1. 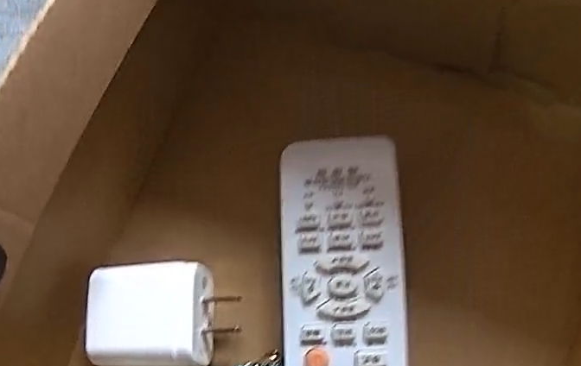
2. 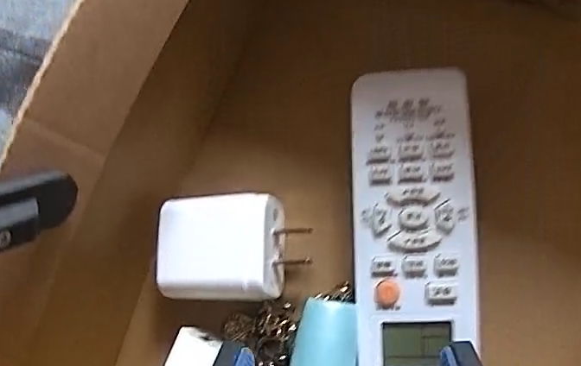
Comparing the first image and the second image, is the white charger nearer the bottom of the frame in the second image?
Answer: No
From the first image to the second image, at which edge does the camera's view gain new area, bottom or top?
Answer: Bottom
